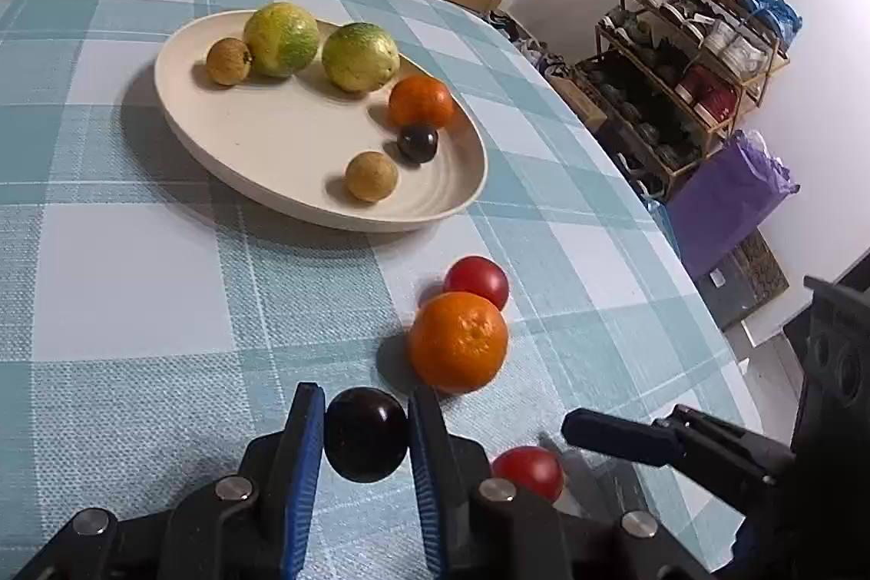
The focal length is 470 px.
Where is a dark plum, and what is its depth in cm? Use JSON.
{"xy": [365, 445], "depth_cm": 11.5}
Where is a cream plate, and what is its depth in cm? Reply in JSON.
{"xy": [302, 141], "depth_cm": 24.9}
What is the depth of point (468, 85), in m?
0.404
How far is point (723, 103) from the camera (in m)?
1.168
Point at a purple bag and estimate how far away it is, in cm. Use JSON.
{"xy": [729, 195], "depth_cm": 114.0}
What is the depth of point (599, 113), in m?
1.510
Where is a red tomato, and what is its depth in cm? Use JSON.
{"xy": [477, 280], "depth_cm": 20.6}
